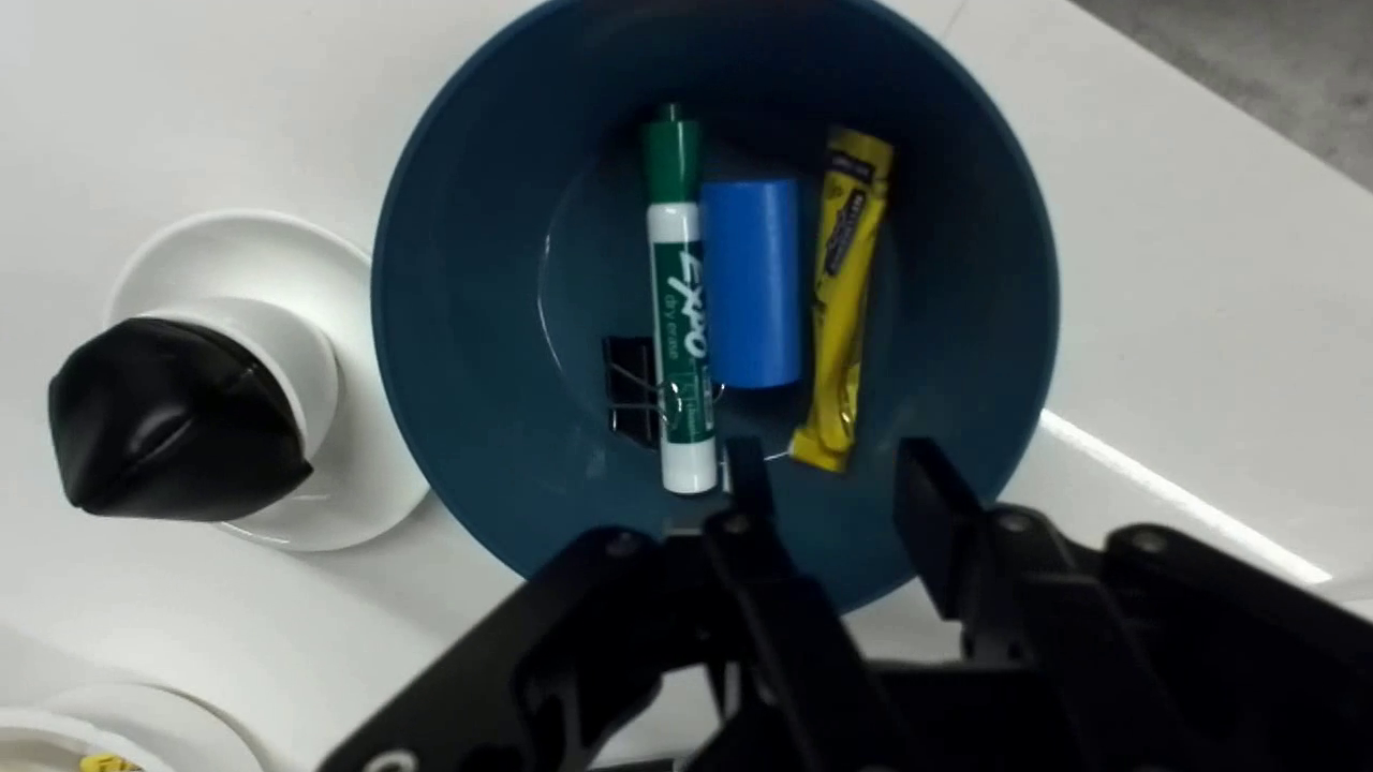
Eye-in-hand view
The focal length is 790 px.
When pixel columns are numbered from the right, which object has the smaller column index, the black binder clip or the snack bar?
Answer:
the snack bar
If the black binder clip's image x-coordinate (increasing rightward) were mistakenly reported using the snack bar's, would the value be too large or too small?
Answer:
too large
